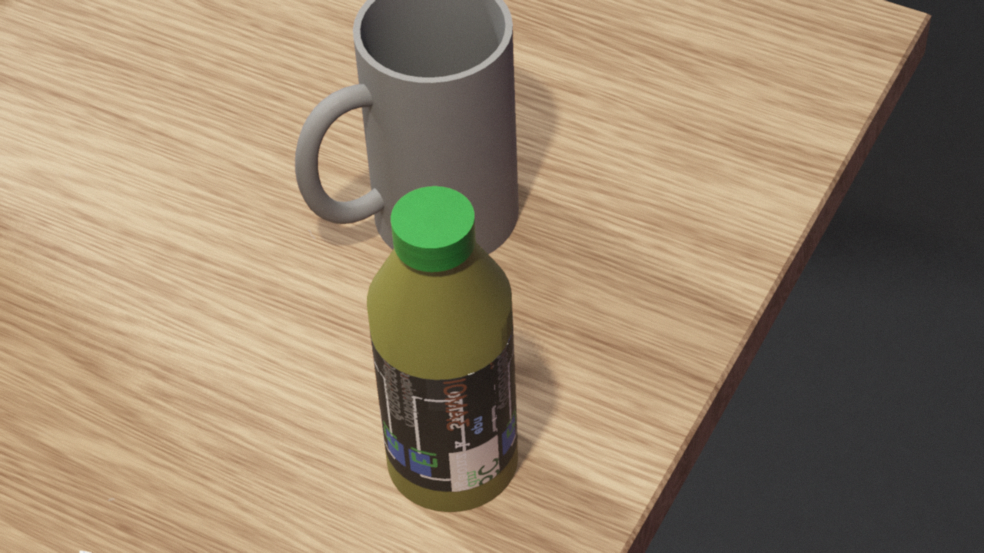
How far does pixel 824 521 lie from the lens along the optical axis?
1.832m

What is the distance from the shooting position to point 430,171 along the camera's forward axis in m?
0.836

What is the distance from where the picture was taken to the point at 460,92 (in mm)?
803

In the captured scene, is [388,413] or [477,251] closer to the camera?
[477,251]

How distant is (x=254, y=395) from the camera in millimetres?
838

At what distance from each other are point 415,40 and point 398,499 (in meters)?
0.205

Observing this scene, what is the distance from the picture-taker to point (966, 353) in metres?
1.954

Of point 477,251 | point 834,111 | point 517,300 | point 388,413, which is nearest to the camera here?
point 477,251

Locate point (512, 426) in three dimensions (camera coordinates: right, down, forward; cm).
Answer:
(0.8, 6.0, 78.1)

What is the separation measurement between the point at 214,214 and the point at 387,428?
7.18 inches

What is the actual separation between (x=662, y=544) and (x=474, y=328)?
1.140 meters

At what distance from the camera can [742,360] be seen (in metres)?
0.858

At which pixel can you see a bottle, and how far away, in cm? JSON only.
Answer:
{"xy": [443, 356], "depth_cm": 71.8}

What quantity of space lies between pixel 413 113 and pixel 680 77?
0.639 feet

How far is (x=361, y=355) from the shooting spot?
85.1 centimetres

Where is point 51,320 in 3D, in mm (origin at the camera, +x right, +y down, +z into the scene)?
(-196, 20, 869)

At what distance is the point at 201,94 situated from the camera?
3.151ft

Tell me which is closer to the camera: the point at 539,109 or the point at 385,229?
the point at 385,229
